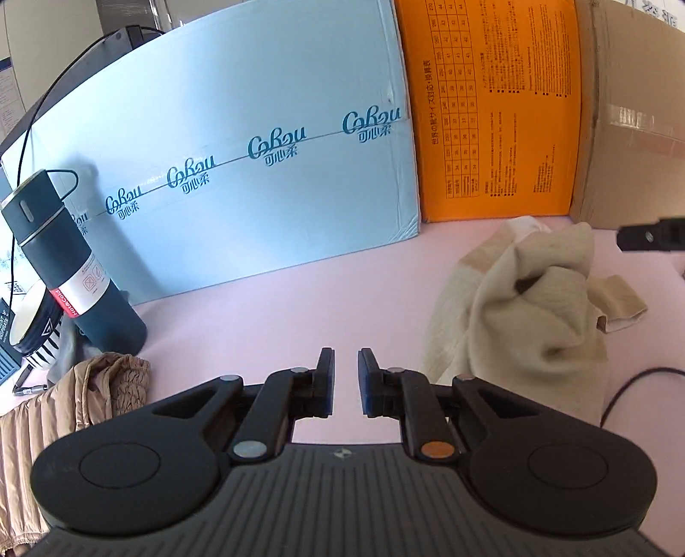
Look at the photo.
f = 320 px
Ranking the spot at (326, 258) and the spot at (221, 72) by depth, the farther comes out as the spot at (326, 258).
From the viewpoint of this photo, the spot at (516, 58) is 232 mm away.
Measured from the camera, the spot at (302, 9) is 189 mm away.
From the viewpoint of this photo, the spot at (578, 154) is 280 mm away.
